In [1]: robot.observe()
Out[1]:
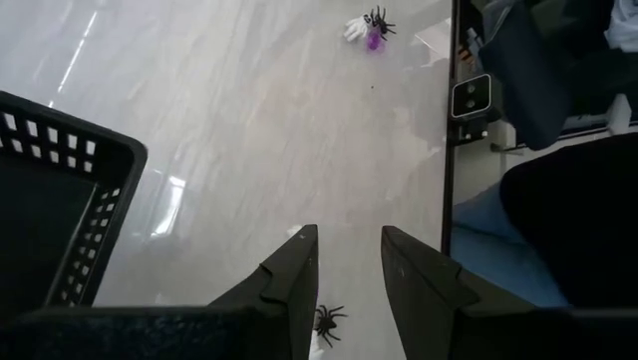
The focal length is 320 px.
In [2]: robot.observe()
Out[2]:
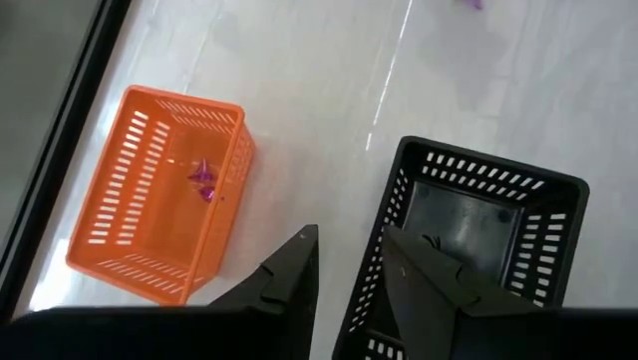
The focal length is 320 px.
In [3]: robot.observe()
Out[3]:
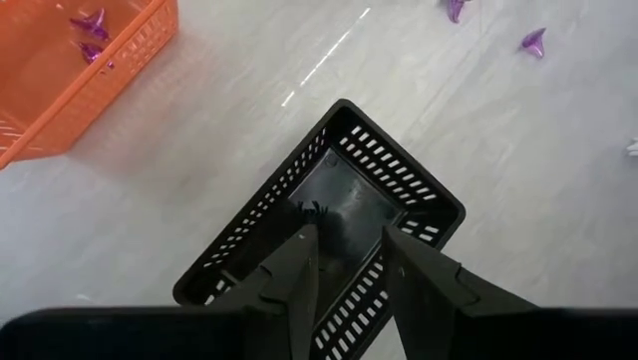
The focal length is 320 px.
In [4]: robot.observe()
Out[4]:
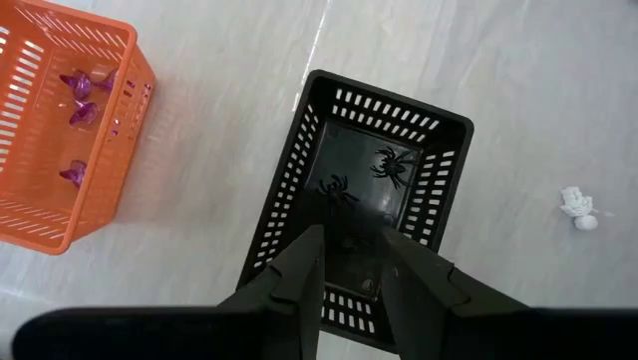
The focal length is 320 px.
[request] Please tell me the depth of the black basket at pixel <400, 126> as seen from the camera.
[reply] About 9.4 inches.
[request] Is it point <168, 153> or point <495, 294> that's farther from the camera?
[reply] Point <168, 153> is farther.
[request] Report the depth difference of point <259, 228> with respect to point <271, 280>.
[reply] 5.2 inches behind.
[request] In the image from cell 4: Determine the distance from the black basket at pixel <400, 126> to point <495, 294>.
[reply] ~7.4 inches
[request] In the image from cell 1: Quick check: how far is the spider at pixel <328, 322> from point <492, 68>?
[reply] roughly 51.1 inches
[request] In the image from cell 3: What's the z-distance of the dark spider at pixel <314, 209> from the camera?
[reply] Roughly 9.8 inches.
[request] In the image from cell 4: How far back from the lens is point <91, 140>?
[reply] I'd estimate 10.0 inches.
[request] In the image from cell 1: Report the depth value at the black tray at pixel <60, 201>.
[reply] Close to 6.4 inches.
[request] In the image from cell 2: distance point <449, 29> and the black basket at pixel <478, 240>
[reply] ~7.0 inches
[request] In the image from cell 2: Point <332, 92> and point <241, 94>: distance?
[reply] I'd say 3.5 inches.
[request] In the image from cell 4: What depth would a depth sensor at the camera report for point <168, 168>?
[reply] About 10.1 inches from the camera.
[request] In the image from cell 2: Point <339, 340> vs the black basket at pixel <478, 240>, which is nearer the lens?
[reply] Point <339, 340>.
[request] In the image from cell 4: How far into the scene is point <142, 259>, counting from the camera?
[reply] The camera is 10.0 inches from point <142, 259>.
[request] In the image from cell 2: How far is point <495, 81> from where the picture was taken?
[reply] 10.3 inches.
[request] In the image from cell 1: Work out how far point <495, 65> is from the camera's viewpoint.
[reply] I'd say 48.0 inches.
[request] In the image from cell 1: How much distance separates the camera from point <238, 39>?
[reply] It's roughly 9.2 inches from the lens.
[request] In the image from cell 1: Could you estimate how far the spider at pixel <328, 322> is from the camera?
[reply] Looks like 9.6 inches.
